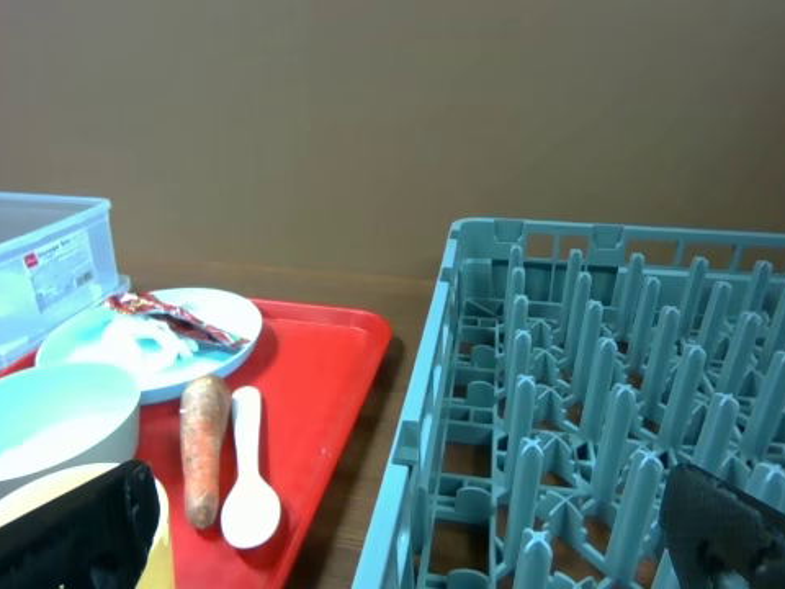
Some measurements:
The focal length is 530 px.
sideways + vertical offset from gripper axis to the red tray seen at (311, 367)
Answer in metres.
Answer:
The in-plane displacement from the gripper axis to the red tray seen at (311, 367) amounts to 0.088 m left and 0.180 m down.
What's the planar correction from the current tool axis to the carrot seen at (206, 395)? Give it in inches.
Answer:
To line the gripper up with the carrot seen at (206, 395) in its own frame, it should move 5.7 in left and 5.9 in down.
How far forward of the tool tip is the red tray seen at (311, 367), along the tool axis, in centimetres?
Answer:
Depth-wise, along the approach, the red tray seen at (311, 367) lies in front of the fingers by 32.4 cm.
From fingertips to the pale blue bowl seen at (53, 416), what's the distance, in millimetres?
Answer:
The gap from the gripper tips to the pale blue bowl seen at (53, 416) is around 376 mm.
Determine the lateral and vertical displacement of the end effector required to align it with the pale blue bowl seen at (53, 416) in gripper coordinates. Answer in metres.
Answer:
To line the gripper up with the pale blue bowl seen at (53, 416) in its own frame, it should move 0.252 m left and 0.161 m down.
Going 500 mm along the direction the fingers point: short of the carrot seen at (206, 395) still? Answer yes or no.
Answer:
no
